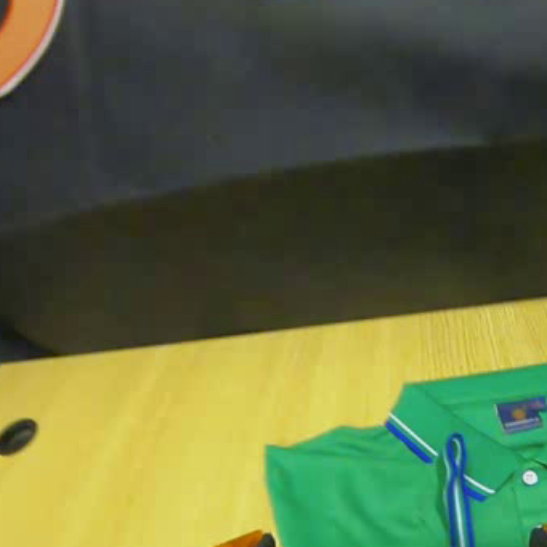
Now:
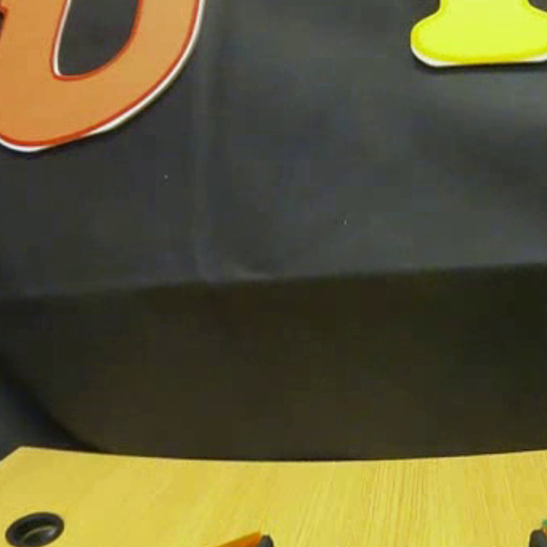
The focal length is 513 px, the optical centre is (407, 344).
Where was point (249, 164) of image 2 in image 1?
[125, 101]
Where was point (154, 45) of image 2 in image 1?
[30, 12]
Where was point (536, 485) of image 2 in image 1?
[415, 347]
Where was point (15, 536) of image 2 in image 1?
[1, 445]
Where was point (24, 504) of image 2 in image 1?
[6, 416]
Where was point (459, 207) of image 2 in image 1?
[307, 112]
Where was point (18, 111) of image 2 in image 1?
out of view
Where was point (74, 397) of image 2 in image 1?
[30, 316]
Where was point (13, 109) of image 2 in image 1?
out of view
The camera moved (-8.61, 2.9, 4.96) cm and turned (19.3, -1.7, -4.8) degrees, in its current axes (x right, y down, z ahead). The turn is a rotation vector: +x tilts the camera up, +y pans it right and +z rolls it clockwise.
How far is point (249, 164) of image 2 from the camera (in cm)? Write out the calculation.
Match in image 1: (125, 101)
Lens distortion: too large to triangulate
Depth ≈ 33.4 cm
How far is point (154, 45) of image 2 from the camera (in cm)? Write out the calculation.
Match in image 1: (30, 12)
Lens distortion: too large to triangulate
Depth ≈ 31.7 cm
